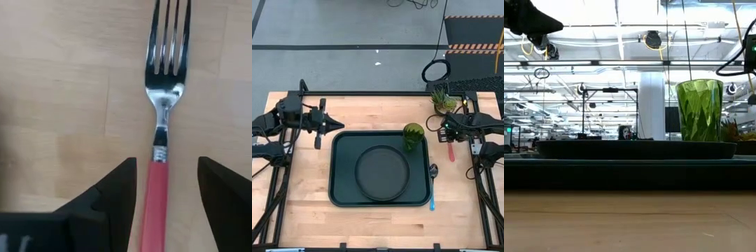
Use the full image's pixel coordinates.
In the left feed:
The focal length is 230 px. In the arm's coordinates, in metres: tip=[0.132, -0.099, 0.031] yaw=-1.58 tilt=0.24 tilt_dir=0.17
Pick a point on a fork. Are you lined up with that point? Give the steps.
Fork: pixel (162, 120)
Going straight down, the gripper lands at: (163, 151)
Offset right in the image ≈ -0.001 m
Offset up in the image ≈ 0.019 m
Image right, in the arm's axes = (cos(yaw), sin(yaw)) = (cos(-1.58), sin(-1.58)) = (-0.009, -1.000)
Image up, in the arm's axes = (-sin(yaw), cos(yaw)) = (1.000, -0.009)
Move = offset right · image right + offset up · image up = -0.001 · (-0.009, -1.000) + 0.019 · (1.000, -0.009) = (0.019, 0.001) m
Goal = tip + move = (0.132, -0.099) + (0.019, 0.001) = (0.151, -0.098) m
Length of the move = √(0.019² + 0.001²) = 0.019 m
Lined up (within 0.02 m)? 0.019 < 0.02, so yes
